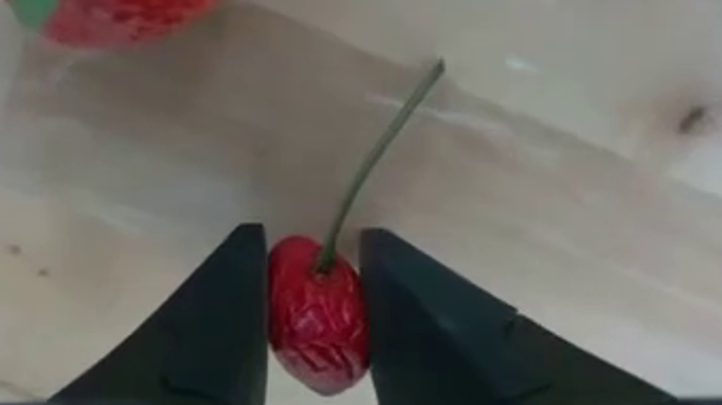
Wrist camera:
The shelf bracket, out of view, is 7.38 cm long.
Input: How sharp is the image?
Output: Slightly blurry and soft
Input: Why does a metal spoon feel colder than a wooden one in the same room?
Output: Metal conducts heat away from your hand faster than wood does.
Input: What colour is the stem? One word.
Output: Green
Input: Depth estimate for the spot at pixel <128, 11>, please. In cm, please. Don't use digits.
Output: Seven centimetres.
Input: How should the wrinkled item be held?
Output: Grip it gently by its sides so it isn't crushed and the stem doesn't get pulled off.
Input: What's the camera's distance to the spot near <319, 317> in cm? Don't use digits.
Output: Ten centimetres.
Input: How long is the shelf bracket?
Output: 7.38 cm
